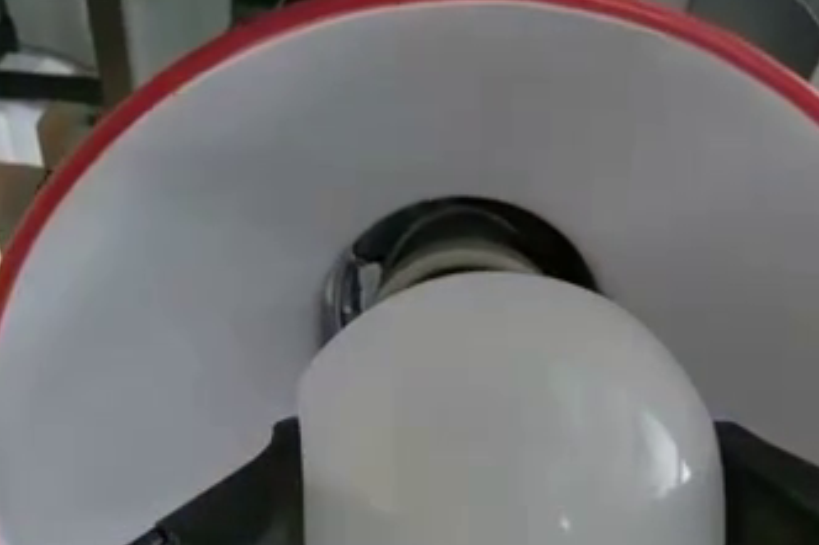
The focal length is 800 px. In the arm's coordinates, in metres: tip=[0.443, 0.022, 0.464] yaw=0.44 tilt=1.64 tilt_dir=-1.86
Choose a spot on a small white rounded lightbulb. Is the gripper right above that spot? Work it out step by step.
Small white rounded lightbulb: pixel (509, 501)
Where the gripper would land: (47, 437)
Error right in the picture ≈ 0.022 m
Error up in the picture ≈ 0.012 m (as if seen from straight overhead; perspective puts the point's pixel below the landing spot)
Picture right, in the arm's axes = (cos(yaw), sin(yaw)) = (cos(0.44), sin(0.44)) = (0.905, 0.426)
Picture up, in the arm's axes = (-sin(yaw), cos(yaw)) = (-0.426, 0.905)
Move = error right × picture right + error up × picture up = 0.022 × (0.905, 0.426) + 0.012 × (-0.426, 0.905) = (0.015, 0.020) m
Target = tip + move = (0.443, 0.022) + (0.015, 0.020) = (0.458, 0.042) m
Distance to move = √(0.015² + 0.020²) = 0.025 m
Lined up (within 0.02 m)? 0.025 ≥ 0.02, so no
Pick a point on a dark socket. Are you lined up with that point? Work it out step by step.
Dark socket: pixel (455, 247)
Where the gripper would land: (47, 437)
Error right in the picture ≈ 0.006 m
Error up in the picture ≈ -0.029 m (as if seen from straight overhead; perspective puts the point's pixel above the landing spot)
Picture right, in the arm's axes = (cos(yaw), sin(yaw)) = (cos(0.44), sin(0.44)) = (0.905, 0.426)
Picture up, in the arm's axes = (-sin(yaw), cos(yaw)) = (-0.426, 0.905)
Move = error right × picture right + error up × picture up = 0.006 × (0.905, 0.426) + (-0.029) × (-0.426, 0.905) = (0.018, -0.024) m
Target = tip + move = (0.443, 0.022) + (0.018, -0.024) = (0.461, -0.002) m
Distance to move = √(0.018² + (-0.024)²) = 0.030 m
Lined up (within 0.02 m)? 0.030 ≥ 0.02, so no
